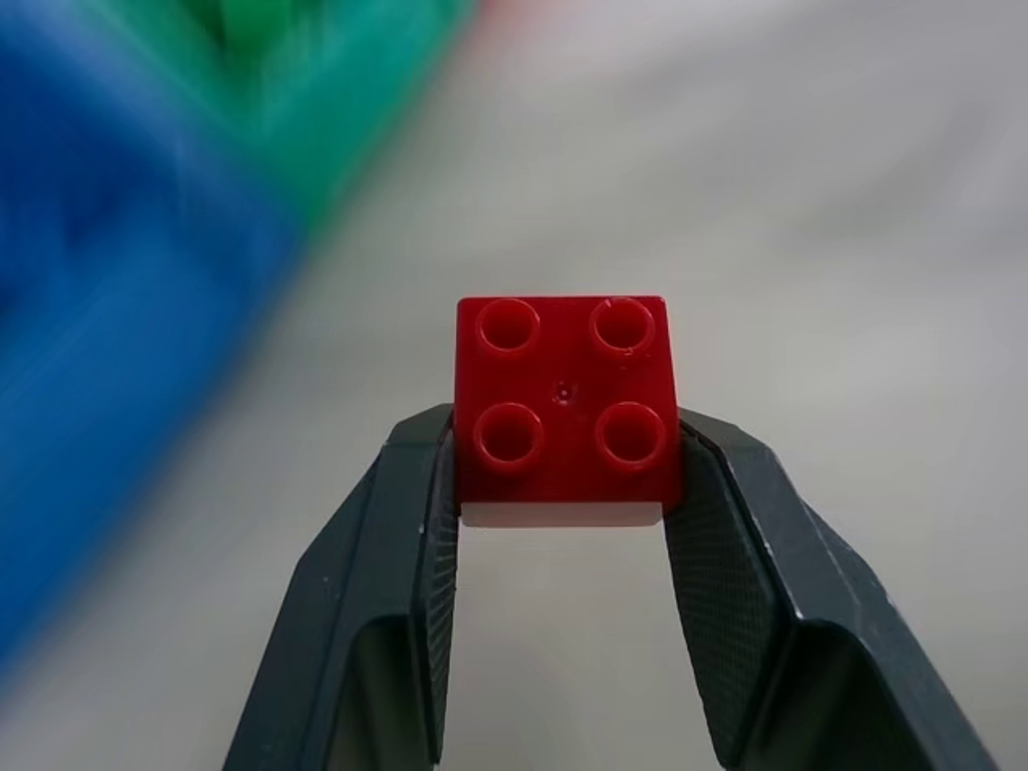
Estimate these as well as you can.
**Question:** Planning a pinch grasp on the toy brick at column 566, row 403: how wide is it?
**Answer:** 3.2 cm

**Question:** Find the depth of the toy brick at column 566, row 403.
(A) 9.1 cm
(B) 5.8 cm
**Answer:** A

